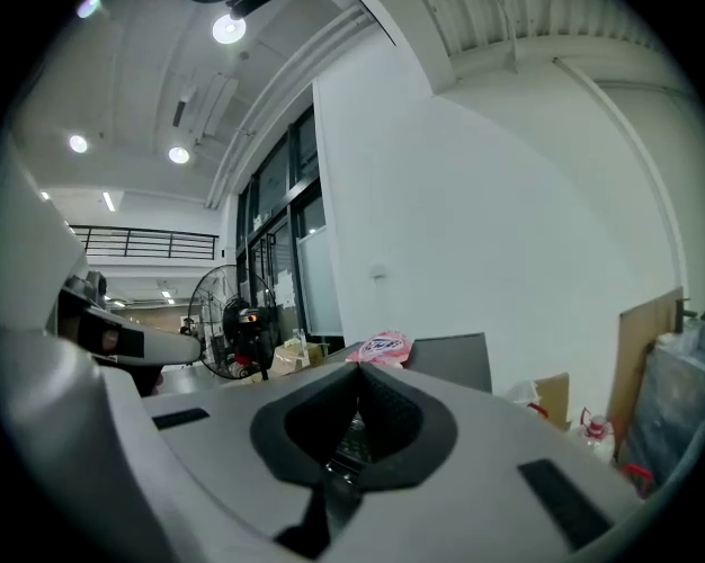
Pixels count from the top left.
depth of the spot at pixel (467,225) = 2.5 ft
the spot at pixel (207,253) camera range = 13.1 ft
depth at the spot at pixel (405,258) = 3.2 ft
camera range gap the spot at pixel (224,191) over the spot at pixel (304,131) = 5.0 ft
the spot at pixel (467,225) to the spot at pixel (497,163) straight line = 1.3 ft
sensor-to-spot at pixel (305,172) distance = 7.4 ft
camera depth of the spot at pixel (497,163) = 2.0 ft
